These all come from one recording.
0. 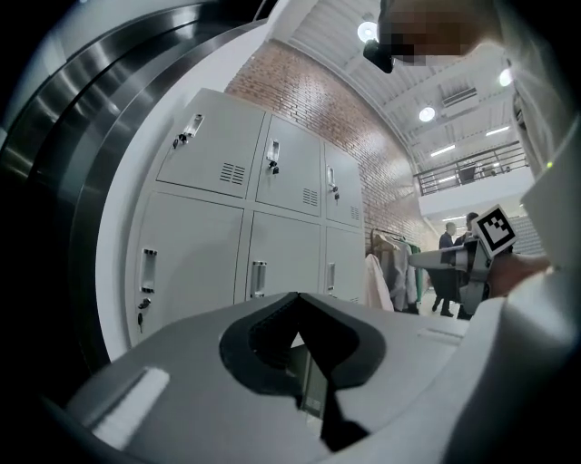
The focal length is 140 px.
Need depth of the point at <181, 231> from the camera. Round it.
27 cm
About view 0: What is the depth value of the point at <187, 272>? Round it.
27 cm
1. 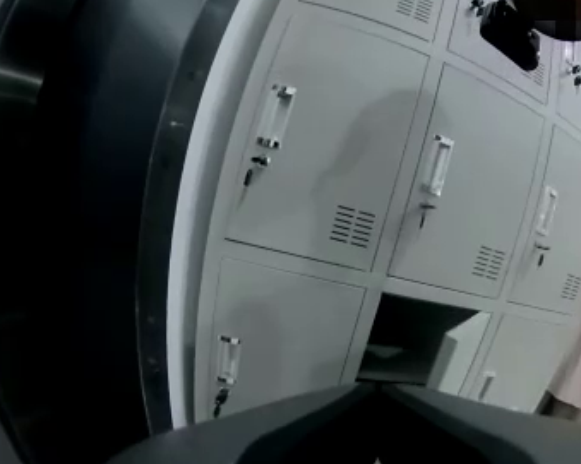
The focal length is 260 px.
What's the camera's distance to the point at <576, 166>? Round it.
38 cm
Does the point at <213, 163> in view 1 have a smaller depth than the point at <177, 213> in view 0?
No
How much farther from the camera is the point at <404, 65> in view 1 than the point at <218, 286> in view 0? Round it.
12 cm
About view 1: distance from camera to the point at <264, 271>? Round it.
44 cm
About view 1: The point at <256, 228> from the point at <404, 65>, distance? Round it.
40 cm
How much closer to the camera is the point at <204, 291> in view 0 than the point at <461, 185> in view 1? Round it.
13 cm
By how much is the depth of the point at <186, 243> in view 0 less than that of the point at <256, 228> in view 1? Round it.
16 cm
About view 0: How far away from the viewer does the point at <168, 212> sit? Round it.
26 cm
